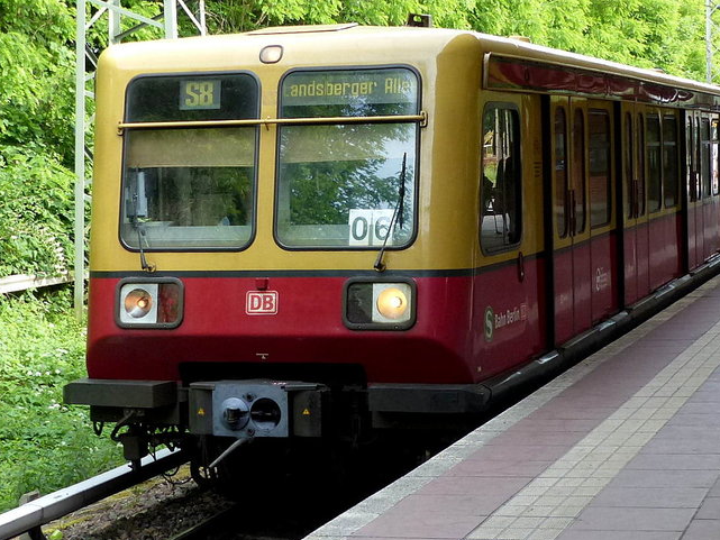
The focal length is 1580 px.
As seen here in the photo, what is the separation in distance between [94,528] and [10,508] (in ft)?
3.60

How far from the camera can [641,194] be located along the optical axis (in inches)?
585

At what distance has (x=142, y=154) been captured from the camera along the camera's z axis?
31.4 ft

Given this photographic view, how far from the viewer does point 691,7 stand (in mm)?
63209

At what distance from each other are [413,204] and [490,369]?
1258mm

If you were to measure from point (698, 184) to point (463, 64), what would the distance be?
10152 mm

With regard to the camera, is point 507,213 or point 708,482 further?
point 507,213

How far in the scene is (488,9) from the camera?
101 feet

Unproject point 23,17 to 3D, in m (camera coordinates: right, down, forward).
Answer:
(-4.41, -3.31, 20.54)

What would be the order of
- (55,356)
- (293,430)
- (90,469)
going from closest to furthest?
(293,430) → (90,469) → (55,356)

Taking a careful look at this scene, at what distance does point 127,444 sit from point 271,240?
5.21 ft

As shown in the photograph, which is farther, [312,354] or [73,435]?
[73,435]

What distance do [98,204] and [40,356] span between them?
7.12 m

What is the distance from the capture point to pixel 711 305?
16.2 m

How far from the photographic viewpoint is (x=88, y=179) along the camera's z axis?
2091 cm

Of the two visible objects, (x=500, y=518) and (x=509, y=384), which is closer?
(x=500, y=518)

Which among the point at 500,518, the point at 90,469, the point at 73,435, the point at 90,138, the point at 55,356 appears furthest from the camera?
the point at 90,138

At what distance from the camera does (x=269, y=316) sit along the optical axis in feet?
30.1

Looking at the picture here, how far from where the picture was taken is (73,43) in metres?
22.9

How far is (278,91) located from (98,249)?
1.49 m

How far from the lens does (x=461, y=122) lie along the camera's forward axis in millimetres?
9055

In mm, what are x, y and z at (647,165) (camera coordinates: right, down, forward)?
(2761, -1003, 15143)

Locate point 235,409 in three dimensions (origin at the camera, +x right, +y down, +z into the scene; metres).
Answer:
(-0.71, 0.79, 9.03)
